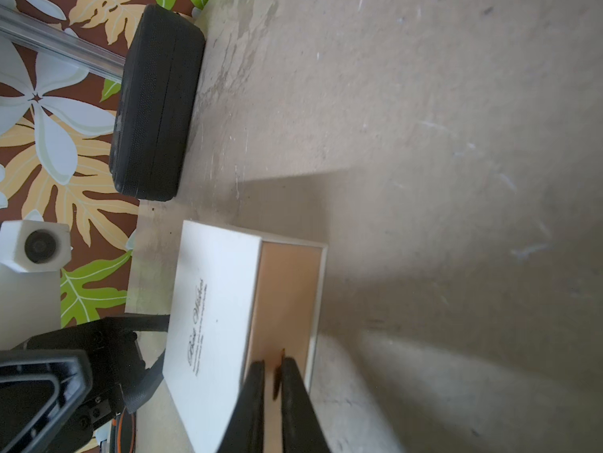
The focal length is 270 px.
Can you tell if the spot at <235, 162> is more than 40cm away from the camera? No.
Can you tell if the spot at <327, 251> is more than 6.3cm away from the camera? Yes.
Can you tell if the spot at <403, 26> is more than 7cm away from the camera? Yes.
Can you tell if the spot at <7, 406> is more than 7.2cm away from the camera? Yes.
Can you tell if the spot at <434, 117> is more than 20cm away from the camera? No.
